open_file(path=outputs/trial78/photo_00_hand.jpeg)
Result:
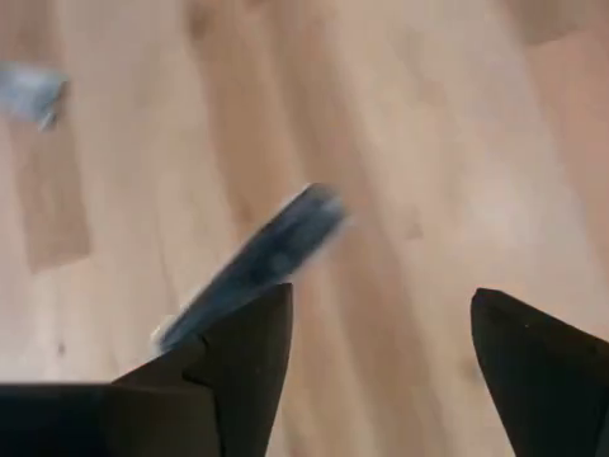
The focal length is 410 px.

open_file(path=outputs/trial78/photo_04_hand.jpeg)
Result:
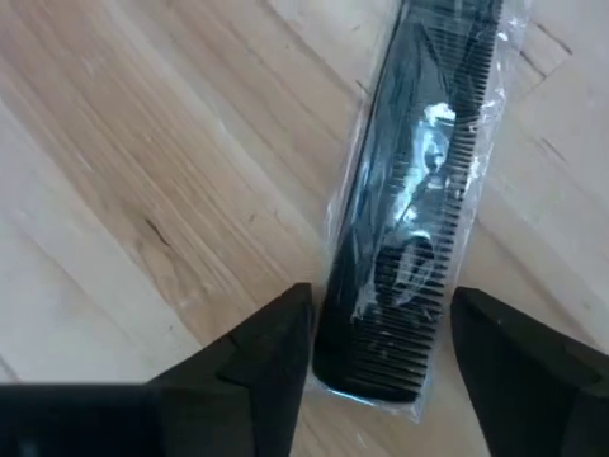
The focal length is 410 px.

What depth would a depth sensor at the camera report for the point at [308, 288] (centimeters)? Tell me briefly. 8.5 cm.
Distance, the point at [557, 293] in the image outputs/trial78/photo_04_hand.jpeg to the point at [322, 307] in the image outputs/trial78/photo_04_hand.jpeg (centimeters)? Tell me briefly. Roughly 5.0 cm in a straight line.
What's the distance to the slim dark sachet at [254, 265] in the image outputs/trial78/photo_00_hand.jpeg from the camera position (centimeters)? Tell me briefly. Approximately 23.1 cm.
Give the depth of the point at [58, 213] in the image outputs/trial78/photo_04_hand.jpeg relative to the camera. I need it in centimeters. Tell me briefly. Estimated at 9.5 cm.
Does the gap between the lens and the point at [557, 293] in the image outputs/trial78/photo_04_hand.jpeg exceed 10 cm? no
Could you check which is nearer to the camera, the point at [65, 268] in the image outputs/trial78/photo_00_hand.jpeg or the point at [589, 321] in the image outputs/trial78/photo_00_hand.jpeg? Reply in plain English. The point at [589, 321] in the image outputs/trial78/photo_00_hand.jpeg, by the look of it.
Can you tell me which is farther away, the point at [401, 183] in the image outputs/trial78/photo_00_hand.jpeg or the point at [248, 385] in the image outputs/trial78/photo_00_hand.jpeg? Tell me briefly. It's the point at [401, 183] in the image outputs/trial78/photo_00_hand.jpeg.
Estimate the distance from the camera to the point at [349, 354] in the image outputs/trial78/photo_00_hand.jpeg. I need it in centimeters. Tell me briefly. About 21.2 cm.
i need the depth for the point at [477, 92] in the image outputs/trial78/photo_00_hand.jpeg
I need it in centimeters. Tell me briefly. Around 21.3 cm.
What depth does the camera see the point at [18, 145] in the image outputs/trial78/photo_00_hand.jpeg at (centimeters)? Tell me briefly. Roughly 28.5 cm from the viewpoint.
